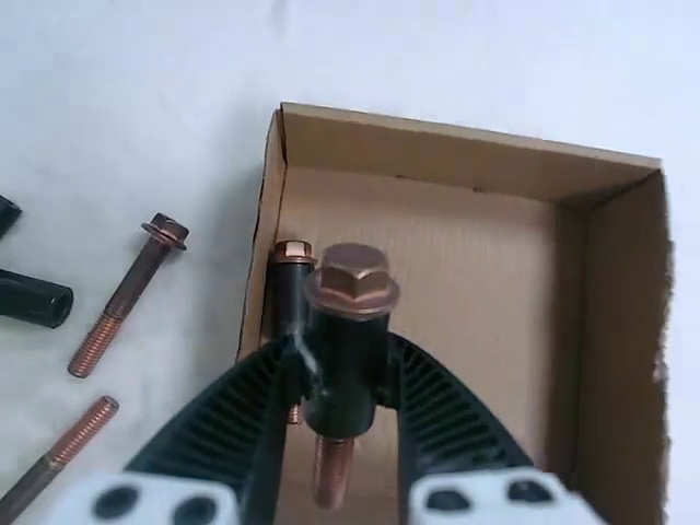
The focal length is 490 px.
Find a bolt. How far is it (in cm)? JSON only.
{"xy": [168, 234], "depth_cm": 21.6}
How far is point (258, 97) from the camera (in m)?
0.249
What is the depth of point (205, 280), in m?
0.227
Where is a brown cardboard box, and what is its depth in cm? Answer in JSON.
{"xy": [526, 245], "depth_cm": 25.1}
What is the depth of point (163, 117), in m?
0.241
